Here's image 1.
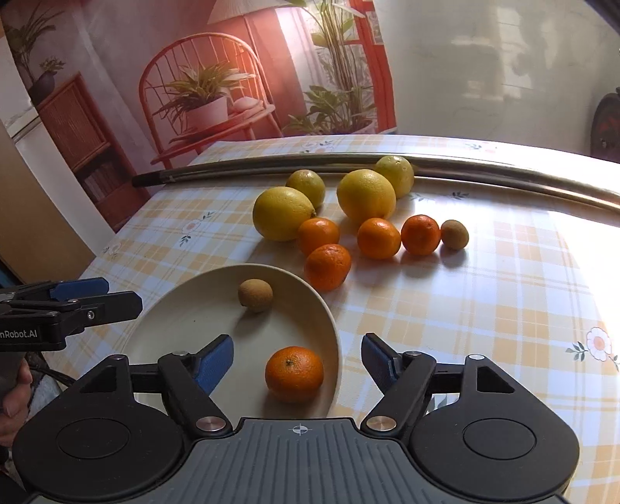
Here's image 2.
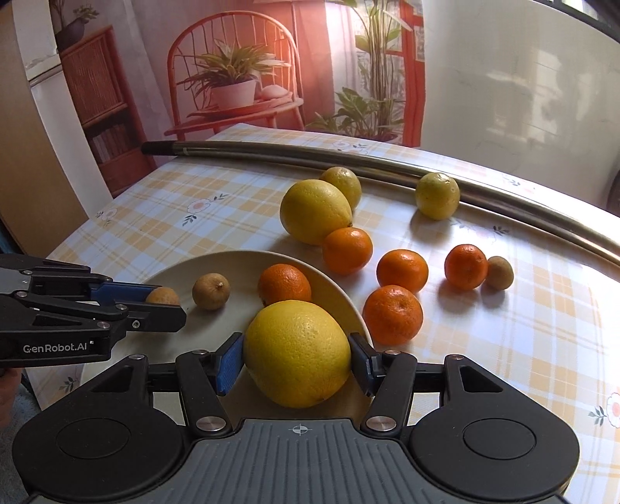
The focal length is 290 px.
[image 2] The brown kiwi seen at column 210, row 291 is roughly 2.9 cm across.
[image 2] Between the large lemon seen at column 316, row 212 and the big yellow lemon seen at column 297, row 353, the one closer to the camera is the big yellow lemon.
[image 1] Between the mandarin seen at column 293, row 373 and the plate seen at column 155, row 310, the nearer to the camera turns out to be the mandarin.
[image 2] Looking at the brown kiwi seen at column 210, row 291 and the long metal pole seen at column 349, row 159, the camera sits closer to the brown kiwi.
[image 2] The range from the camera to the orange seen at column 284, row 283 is 18.8 cm.
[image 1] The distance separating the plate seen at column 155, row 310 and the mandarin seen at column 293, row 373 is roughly 16.9 cm.
